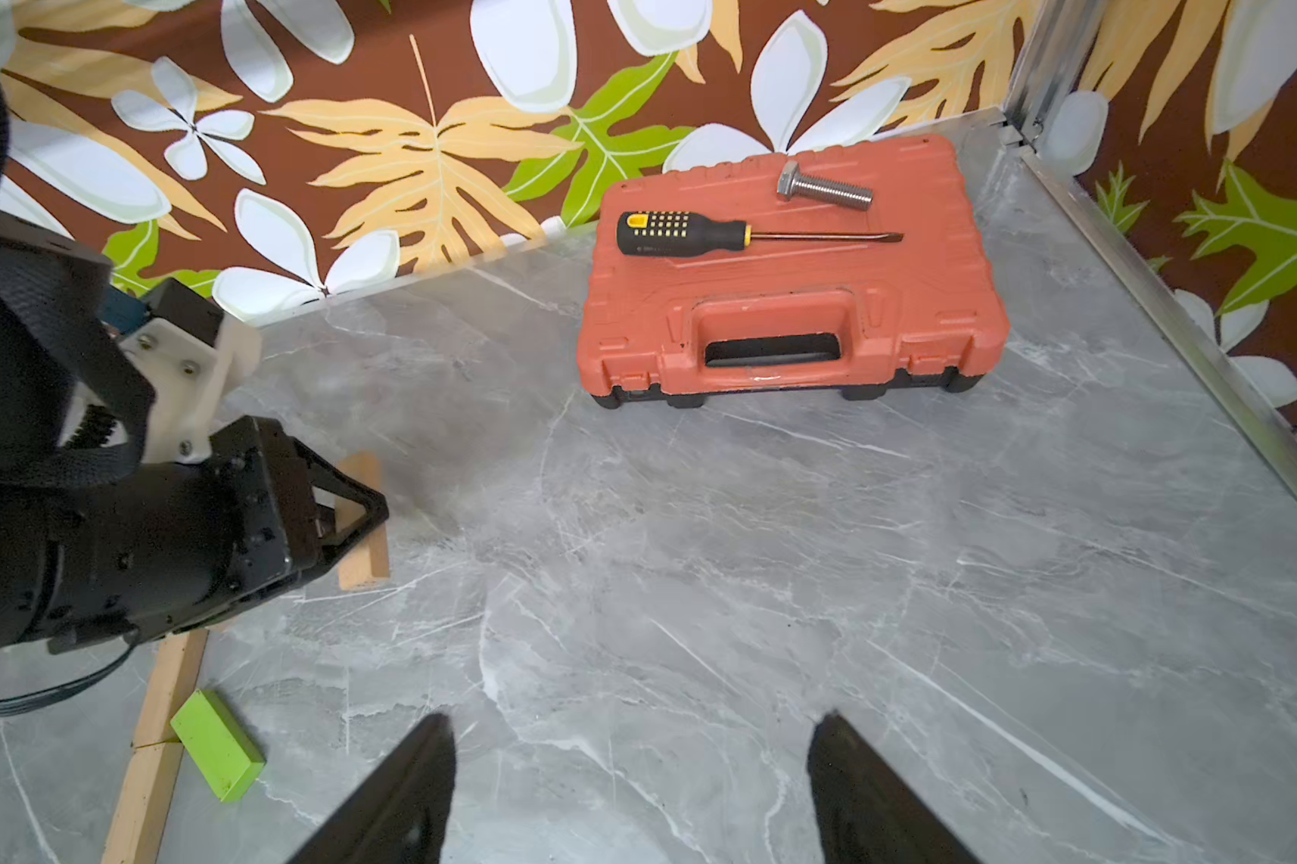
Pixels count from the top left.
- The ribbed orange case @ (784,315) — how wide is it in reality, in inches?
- About 10.2 in.
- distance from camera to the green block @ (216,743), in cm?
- About 32.7 cm.
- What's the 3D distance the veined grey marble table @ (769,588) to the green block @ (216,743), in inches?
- About 14.3 in.
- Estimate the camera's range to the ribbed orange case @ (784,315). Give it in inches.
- About 13.4 in.
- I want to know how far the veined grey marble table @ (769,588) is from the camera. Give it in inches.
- About 12.2 in.
